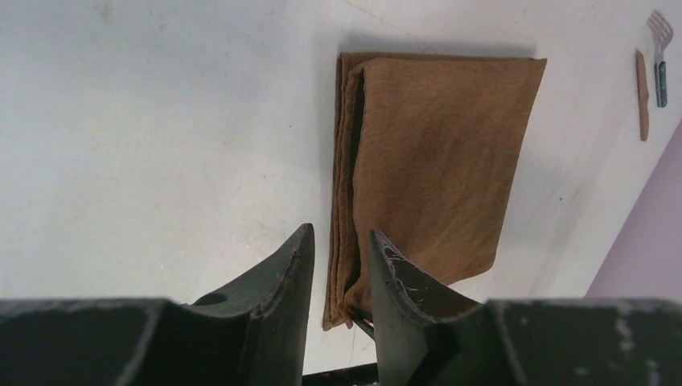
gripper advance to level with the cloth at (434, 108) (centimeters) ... 15.0
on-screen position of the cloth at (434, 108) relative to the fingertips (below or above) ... above
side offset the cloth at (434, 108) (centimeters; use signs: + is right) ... 7.7
